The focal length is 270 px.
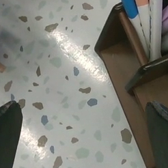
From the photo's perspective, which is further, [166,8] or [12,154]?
[166,8]

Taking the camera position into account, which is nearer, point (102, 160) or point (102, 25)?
point (102, 160)

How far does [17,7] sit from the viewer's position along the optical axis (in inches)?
19.17

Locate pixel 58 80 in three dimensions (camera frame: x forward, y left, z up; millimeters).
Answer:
(436, 40, 5)

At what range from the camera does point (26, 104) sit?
1.449 feet

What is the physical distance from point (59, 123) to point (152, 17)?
0.223m

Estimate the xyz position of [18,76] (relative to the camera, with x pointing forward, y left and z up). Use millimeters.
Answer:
(456, 111, 12)

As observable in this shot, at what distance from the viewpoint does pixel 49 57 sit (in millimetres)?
449

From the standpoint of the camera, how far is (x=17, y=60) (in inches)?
18.25

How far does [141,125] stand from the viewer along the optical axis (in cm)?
34.6

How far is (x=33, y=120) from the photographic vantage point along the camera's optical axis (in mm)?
433

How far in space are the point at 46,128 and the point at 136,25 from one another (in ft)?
0.730

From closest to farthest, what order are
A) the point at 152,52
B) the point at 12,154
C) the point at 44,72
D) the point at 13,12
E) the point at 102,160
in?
the point at 12,154, the point at 152,52, the point at 102,160, the point at 44,72, the point at 13,12

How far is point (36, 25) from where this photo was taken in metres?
0.469

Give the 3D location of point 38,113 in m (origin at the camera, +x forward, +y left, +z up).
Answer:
(0.433, 0.073, -0.047)

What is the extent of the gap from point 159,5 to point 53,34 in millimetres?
229

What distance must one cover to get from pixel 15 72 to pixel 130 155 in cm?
23.0

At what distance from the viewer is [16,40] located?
472 mm

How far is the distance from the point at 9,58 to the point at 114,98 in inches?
7.77

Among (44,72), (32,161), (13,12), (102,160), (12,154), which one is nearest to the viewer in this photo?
(12,154)

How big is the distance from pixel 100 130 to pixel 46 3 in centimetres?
24.1

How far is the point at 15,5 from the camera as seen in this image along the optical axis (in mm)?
489

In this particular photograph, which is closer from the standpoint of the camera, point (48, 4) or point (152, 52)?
point (152, 52)
